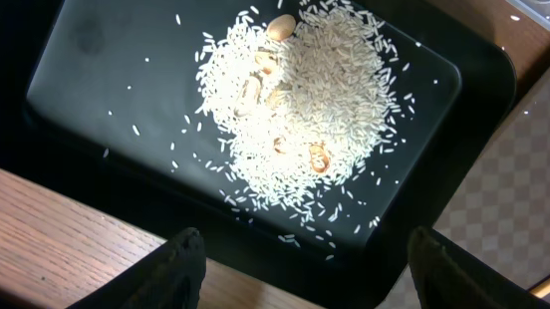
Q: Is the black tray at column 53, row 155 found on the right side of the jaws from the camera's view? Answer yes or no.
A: No.
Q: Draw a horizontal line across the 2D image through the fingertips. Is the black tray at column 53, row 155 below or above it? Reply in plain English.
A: In the 2D image, the black tray at column 53, row 155 is above the fingertips.
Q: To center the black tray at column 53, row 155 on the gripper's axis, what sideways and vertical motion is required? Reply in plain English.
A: In the tool frame, pointing the fingers straight at the black tray at column 53, row 155 calls for a shift of 156 mm to the left and 30 mm down.
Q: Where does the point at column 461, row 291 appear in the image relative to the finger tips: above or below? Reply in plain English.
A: In the image, the point at column 461, row 291 is below the finger tips.
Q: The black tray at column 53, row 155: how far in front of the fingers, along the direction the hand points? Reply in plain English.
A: In the pointing direction, the distance still to close between the jaws and the black tray at column 53, row 155 is 100 mm.
